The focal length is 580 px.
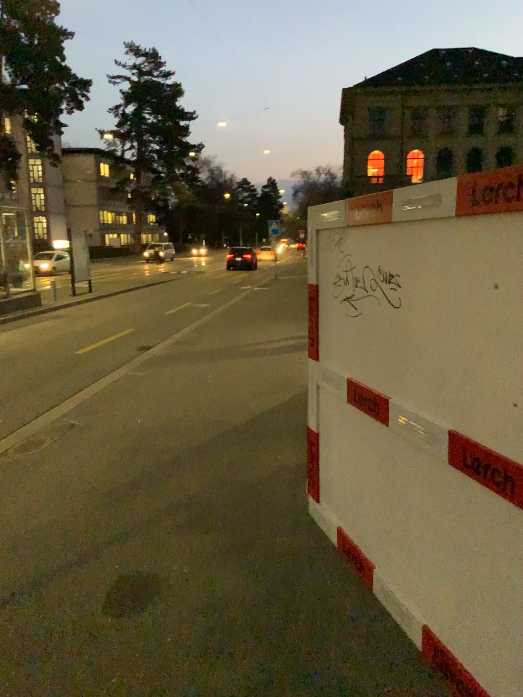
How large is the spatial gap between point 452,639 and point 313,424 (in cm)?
175

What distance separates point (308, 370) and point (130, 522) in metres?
1.61

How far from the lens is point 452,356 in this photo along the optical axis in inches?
92.7

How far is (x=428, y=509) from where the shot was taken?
102 inches

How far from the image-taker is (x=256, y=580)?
10.8ft

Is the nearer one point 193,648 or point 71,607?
point 193,648

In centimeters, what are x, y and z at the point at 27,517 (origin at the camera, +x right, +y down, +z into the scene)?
(-164, 124, 407)

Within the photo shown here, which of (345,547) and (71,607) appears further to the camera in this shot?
(345,547)

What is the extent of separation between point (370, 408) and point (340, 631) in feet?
3.66

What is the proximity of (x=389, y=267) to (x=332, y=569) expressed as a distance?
1.81 m

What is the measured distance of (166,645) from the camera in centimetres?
278

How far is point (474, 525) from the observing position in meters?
2.25

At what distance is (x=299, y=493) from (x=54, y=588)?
189 centimetres

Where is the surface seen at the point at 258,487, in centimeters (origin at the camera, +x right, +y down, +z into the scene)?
(-1, 115, 455)

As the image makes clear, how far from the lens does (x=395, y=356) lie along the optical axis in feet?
9.23

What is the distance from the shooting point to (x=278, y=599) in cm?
312

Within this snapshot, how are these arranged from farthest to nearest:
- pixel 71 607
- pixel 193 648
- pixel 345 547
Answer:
pixel 345 547 > pixel 71 607 > pixel 193 648

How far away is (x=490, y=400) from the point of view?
2137 mm

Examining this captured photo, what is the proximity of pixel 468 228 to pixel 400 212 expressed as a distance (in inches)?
20.0

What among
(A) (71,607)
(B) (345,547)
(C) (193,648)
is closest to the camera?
(C) (193,648)

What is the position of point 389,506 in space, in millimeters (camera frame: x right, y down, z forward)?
(660, 847, 2957)

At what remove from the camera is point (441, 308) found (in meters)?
2.40
